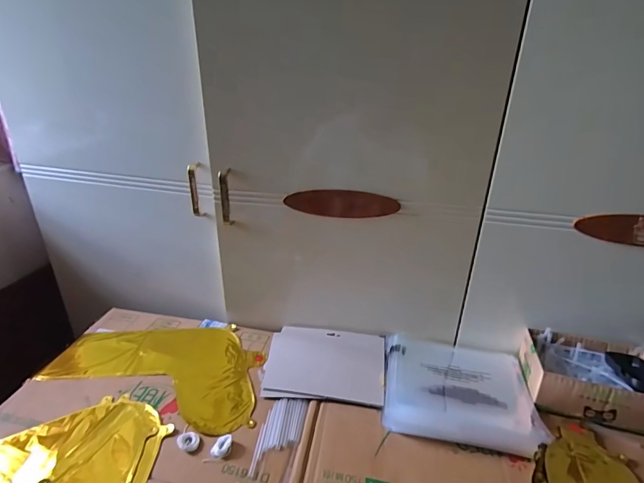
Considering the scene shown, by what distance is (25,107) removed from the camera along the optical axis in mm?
1016

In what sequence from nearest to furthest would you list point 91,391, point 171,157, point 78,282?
1. point 91,391
2. point 78,282
3. point 171,157

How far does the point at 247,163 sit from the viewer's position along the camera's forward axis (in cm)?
67.7

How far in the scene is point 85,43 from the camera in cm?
115.0

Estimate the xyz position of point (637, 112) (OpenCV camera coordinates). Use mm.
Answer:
(570, -234, 708)

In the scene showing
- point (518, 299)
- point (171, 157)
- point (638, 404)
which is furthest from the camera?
point (171, 157)

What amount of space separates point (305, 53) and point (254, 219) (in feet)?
1.009

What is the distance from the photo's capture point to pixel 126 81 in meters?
1.319

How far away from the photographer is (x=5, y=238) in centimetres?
123.3

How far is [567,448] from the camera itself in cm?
55.7

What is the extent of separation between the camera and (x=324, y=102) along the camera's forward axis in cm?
70.7

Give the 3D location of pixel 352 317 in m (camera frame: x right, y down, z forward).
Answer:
(0.061, 0.155, 0.783)

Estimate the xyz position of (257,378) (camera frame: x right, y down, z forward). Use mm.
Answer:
(-113, 238, 665)

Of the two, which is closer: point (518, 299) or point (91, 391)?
point (91, 391)

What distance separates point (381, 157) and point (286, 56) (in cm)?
25.0

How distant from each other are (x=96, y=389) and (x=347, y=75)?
0.707m

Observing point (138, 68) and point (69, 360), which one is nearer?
point (69, 360)

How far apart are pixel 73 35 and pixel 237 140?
85.1 cm

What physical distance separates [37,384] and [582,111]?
1.119 m

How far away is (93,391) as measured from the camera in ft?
2.099

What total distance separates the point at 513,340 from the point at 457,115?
1.454 ft

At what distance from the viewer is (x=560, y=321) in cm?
71.6
